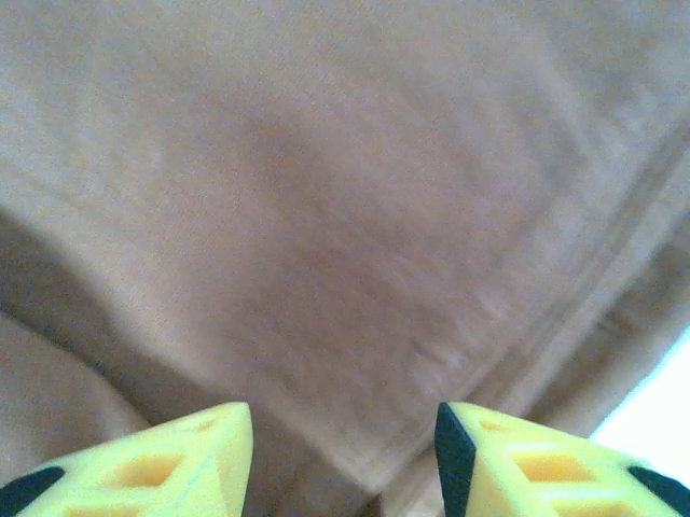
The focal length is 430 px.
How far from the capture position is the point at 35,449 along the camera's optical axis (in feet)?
0.289

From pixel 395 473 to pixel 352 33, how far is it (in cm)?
12.3

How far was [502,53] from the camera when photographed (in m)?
0.109

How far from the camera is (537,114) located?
11.1cm

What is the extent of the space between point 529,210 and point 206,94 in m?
0.089

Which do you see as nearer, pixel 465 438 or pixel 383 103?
pixel 465 438

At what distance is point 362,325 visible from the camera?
0.380 feet

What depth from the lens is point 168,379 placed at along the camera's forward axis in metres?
0.108

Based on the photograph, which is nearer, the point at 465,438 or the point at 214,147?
the point at 465,438

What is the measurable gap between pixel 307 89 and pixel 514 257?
2.80 inches

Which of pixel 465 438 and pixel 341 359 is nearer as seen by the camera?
pixel 465 438

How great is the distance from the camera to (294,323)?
0.113 meters

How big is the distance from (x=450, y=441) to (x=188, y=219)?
7.8cm

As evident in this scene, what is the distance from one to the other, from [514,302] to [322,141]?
6.9 cm

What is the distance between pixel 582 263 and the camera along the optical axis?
0.119 m

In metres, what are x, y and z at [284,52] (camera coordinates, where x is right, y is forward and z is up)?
(-0.015, 0.102, 0.051)

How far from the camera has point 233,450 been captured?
7.6 cm

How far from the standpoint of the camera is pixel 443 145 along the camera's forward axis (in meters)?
0.113

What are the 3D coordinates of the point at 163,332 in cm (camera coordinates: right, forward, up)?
(-4.5, 10.6, -1.7)

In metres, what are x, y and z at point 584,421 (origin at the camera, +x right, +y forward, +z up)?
(0.077, 0.136, -0.051)

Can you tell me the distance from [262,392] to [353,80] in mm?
85
